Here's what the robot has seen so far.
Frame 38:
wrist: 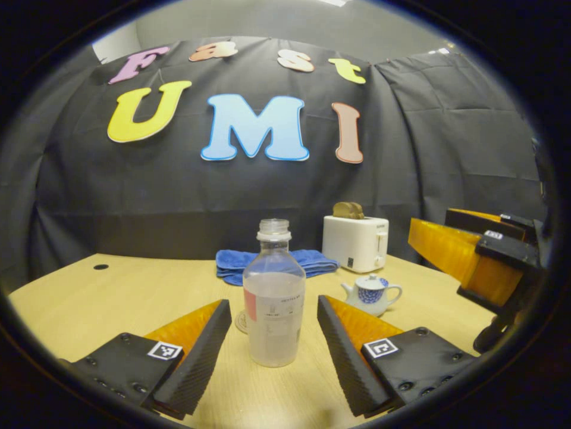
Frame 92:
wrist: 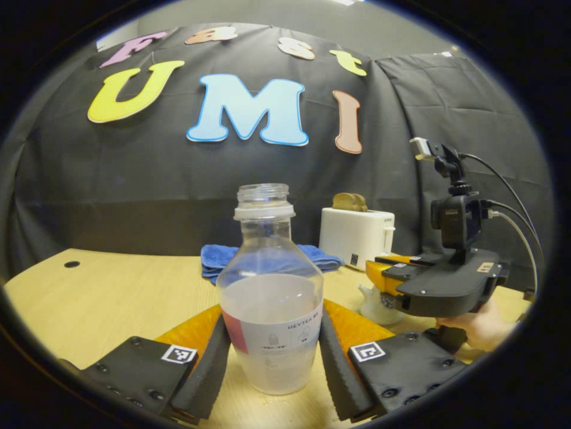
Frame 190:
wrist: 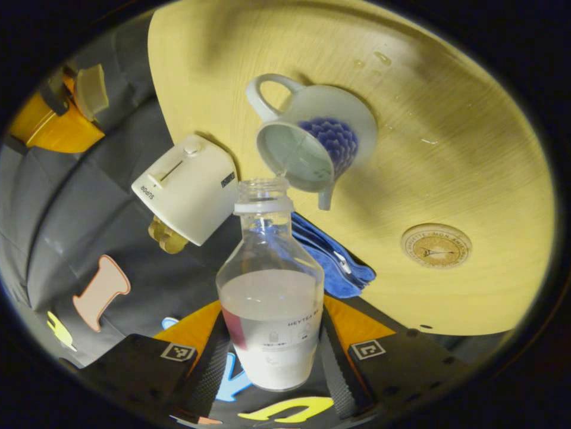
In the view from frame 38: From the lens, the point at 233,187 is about 60.3 cm away.
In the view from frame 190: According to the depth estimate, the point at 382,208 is 20.1 cm from the camera.
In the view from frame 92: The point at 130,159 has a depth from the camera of 41.4 cm.
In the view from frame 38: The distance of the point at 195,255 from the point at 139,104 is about 73.2 cm.
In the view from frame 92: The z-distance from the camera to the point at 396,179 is 74.3 cm.
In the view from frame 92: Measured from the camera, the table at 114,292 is 23.2 cm away.
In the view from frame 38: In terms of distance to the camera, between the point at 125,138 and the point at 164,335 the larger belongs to the point at 125,138.
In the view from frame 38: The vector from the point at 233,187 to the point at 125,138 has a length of 50.0 cm.
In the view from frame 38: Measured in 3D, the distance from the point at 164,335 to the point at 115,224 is 72.8 cm.
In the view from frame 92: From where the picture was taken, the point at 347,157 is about 65.3 cm away.
